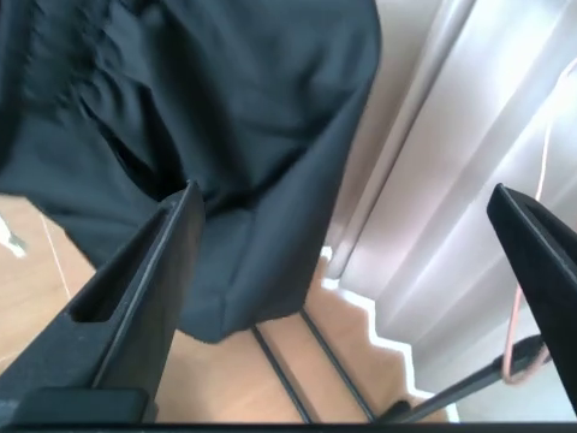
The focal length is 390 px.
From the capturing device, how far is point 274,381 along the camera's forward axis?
114.7cm

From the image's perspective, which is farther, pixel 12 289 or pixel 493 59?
pixel 12 289

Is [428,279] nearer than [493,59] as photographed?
No

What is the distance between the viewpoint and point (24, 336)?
115.8cm

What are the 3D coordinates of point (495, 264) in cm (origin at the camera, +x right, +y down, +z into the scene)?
(45.1, 10.4, 80.6)

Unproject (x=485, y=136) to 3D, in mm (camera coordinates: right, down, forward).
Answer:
(382, -155, 721)

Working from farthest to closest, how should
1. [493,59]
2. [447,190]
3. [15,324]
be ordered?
[15,324] > [447,190] > [493,59]

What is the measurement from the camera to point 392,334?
1.224 metres

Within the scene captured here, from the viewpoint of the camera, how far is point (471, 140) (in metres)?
0.747

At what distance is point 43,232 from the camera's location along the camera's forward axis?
1337 millimetres

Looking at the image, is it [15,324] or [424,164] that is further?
[15,324]

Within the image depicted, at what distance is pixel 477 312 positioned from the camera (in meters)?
0.899

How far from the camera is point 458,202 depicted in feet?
2.746

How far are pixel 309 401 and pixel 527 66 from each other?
39.28 inches

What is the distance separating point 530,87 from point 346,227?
0.675 meters

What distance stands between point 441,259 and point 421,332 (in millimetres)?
319

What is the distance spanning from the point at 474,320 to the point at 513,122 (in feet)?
1.638

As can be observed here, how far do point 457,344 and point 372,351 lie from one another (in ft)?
1.026

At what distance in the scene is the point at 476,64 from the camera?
0.668 metres

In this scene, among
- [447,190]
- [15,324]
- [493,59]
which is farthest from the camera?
[15,324]

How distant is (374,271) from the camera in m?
1.198

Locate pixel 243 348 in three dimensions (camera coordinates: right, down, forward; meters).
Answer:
(-0.134, 0.402, 1.194)

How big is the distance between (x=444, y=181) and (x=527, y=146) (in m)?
0.217
